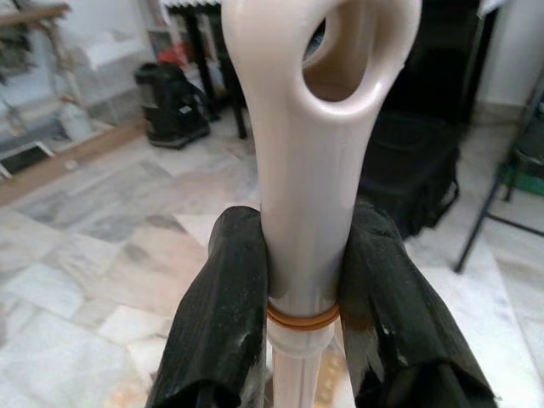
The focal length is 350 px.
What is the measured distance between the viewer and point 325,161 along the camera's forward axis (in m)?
0.064

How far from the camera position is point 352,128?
0.206ft

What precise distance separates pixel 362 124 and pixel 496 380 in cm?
94.0

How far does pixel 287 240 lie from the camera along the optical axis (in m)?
0.075

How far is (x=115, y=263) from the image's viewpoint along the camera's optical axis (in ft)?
3.872

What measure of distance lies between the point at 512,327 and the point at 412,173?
449 mm

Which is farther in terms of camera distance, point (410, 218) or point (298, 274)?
point (410, 218)

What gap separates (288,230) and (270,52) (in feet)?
0.123

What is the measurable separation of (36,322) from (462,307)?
1.201m

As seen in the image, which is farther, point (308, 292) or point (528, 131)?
point (528, 131)

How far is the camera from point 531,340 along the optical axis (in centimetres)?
82.5

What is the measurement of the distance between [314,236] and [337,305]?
0.096 ft

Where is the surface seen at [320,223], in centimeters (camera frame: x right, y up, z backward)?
(0.9, -0.4, -7.2)

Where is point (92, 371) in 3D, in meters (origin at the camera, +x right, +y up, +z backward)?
(-0.470, -0.431, -0.888)

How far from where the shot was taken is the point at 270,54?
0.073m

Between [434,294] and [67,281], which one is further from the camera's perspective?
[67,281]

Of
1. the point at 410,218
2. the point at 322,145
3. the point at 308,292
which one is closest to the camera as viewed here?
the point at 322,145

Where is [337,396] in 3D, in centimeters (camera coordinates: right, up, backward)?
(13.6, -43.0, -76.9)

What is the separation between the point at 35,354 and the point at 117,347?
0.230 meters

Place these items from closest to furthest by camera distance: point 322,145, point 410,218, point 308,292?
point 322,145, point 308,292, point 410,218

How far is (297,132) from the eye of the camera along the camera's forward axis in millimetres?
62

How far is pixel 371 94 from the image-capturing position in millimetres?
64

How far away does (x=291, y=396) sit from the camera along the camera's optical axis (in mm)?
135
